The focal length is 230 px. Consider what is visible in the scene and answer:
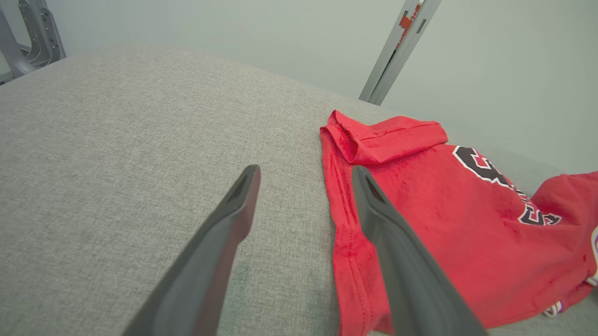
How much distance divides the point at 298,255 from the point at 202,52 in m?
0.369

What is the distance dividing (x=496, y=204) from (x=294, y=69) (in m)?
0.584

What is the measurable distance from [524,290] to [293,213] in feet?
0.653

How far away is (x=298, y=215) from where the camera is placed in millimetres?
184

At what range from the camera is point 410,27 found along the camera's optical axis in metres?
0.572

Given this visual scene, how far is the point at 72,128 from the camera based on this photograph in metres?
0.188

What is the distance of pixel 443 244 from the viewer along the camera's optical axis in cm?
16.5

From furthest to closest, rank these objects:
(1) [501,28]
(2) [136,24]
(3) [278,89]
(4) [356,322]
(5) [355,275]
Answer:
(2) [136,24] → (1) [501,28] → (3) [278,89] → (5) [355,275] → (4) [356,322]

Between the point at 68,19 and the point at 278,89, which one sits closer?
the point at 278,89

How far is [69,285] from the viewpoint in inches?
4.58

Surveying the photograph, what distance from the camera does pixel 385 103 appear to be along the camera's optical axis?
27.97 inches

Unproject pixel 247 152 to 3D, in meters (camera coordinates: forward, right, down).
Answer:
(0.217, -0.050, -0.008)

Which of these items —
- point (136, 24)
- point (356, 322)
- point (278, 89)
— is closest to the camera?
point (356, 322)

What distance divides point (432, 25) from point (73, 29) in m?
1.029

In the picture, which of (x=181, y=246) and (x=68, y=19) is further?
(x=68, y=19)

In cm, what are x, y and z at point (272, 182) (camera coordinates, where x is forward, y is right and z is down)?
(19.9, -2.4, 2.0)

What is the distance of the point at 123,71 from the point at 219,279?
0.317 meters

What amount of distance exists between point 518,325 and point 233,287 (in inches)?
8.84

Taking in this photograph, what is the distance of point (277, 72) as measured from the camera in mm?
674

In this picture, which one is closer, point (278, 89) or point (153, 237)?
point (153, 237)

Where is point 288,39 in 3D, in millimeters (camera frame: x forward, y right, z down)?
(616, -31, -330)

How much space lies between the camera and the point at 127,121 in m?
0.209

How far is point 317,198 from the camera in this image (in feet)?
0.658
